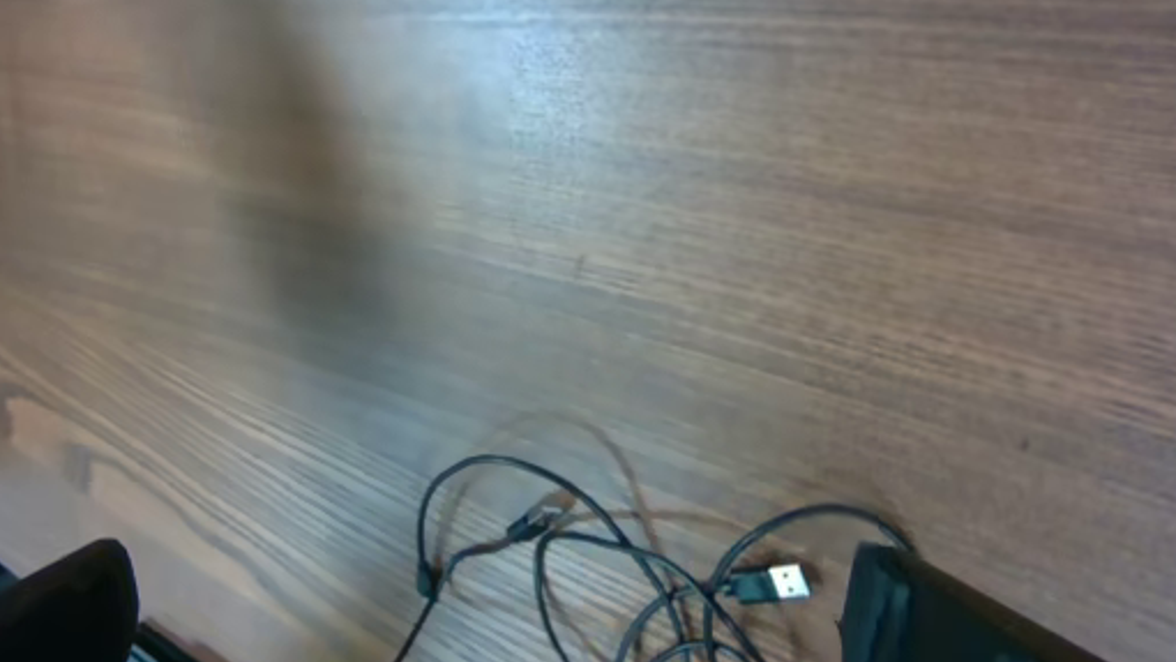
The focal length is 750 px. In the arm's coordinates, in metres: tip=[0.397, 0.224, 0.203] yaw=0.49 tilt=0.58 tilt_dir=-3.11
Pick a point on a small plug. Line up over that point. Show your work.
Small plug: pixel (773, 584)
Spot straight below the gripper: (798, 311)
Error right in the image: about -0.001 m
Error up in the image: about -0.108 m
Image right, in the arm's axes = (cos(yaw), sin(yaw)) = (cos(0.49), sin(0.49)) = (0.882, 0.471)
Image up, in the arm's axes = (-sin(yaw), cos(yaw)) = (-0.471, 0.882)
Move = error right * image right + error up * image up = -0.001 * (0.882, 0.471) + (-0.108) * (-0.471, 0.882) = (0.050, -0.096) m
New position = tip + move = (0.397, 0.224) + (0.050, -0.096) = (0.447, 0.128) m
Distance to move = sqrt(0.050^2 + (-0.096)^2) = 0.108 m
Already lined up (within 0.02 m)? 0.108 >= 0.02, so no
